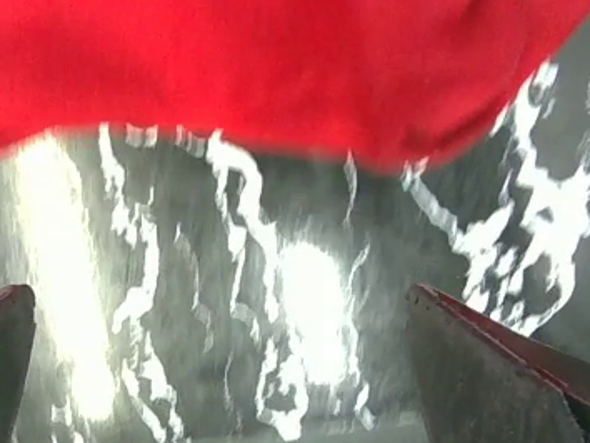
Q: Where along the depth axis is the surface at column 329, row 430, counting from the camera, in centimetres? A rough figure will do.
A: Roughly 32 centimetres from the viewpoint.
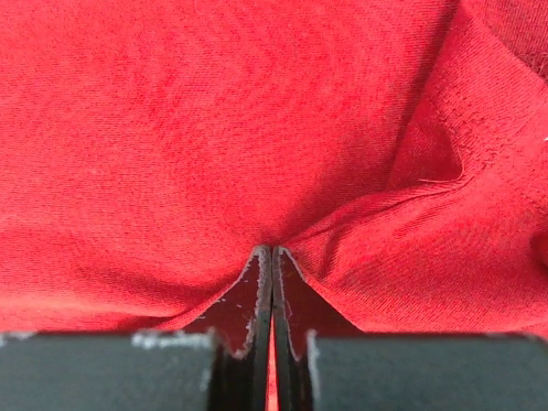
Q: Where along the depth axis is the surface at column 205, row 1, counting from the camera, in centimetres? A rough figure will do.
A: Roughly 12 centimetres from the viewpoint.
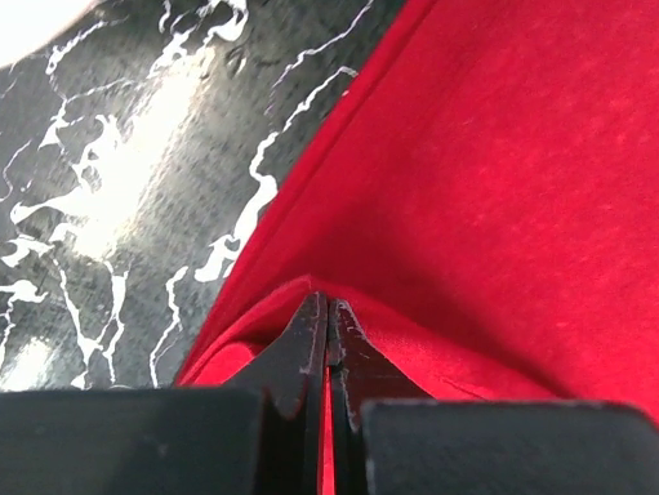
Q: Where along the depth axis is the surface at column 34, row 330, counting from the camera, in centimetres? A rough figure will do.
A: Roughly 21 centimetres from the viewpoint.
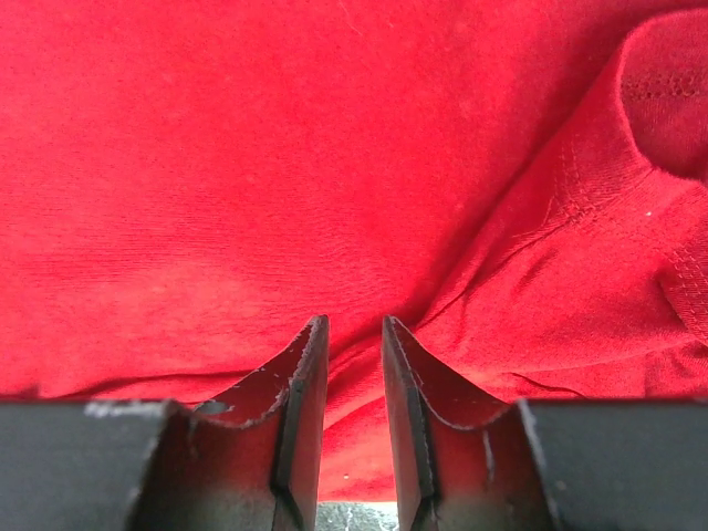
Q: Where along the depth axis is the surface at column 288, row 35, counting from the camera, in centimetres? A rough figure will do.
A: Roughly 14 centimetres from the viewpoint.
